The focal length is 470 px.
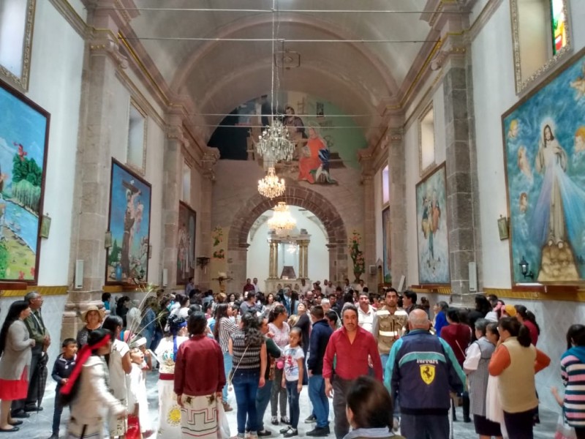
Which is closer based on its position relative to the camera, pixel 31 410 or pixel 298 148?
pixel 31 410

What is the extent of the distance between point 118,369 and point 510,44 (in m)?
7.21

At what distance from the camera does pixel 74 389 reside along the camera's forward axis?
3.51 m

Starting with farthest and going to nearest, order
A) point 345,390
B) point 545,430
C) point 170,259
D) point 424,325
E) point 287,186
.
point 287,186 > point 170,259 > point 545,430 > point 345,390 > point 424,325

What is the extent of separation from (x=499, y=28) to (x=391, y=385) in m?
6.66

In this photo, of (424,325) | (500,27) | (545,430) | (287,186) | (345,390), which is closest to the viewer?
(424,325)

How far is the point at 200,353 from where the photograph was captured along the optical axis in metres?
4.38

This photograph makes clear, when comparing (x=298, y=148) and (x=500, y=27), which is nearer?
(x=500, y=27)

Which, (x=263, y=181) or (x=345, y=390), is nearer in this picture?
(x=345, y=390)

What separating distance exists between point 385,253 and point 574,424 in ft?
43.5

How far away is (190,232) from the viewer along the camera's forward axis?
1738 centimetres

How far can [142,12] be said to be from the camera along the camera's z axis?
1123 centimetres

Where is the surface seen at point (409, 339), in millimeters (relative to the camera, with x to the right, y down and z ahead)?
(931, 948, 3750)

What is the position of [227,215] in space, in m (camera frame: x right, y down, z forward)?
(-2.86, -0.18, 20.88)

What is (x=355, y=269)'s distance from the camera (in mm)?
20234

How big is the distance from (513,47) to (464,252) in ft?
11.9

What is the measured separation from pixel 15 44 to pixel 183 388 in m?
5.77

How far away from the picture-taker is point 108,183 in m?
9.54

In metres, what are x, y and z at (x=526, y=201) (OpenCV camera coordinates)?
(3.41, -0.26, 6.91)

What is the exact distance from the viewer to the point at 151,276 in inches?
510

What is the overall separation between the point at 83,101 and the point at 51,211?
2.39m

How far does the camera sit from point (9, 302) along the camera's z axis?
6.65 m

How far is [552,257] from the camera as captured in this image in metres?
6.15
